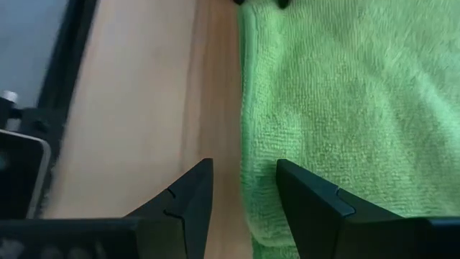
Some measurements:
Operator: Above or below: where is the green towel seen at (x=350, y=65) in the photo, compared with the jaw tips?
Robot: above
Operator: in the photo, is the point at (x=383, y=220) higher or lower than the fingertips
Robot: lower
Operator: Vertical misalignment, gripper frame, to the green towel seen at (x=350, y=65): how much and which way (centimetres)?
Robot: 4.4 up
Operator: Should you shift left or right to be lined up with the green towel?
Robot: right
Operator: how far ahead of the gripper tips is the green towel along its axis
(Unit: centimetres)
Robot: 3.3
